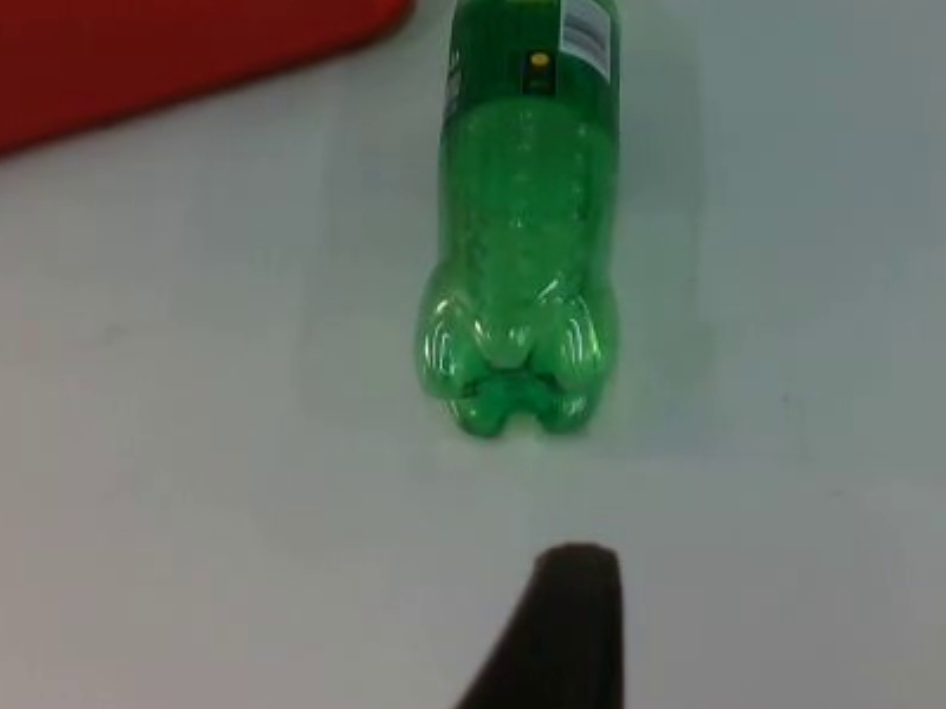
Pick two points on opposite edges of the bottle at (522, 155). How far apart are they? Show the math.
Real size ≈ 5.8 cm
Endpoints: (440, 155), (615, 156)
Size in pixels = √((615 − 440)² + (156 − 155)²) = 175 px
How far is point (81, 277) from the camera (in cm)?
50.0
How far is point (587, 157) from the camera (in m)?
0.464
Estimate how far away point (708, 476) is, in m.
0.447
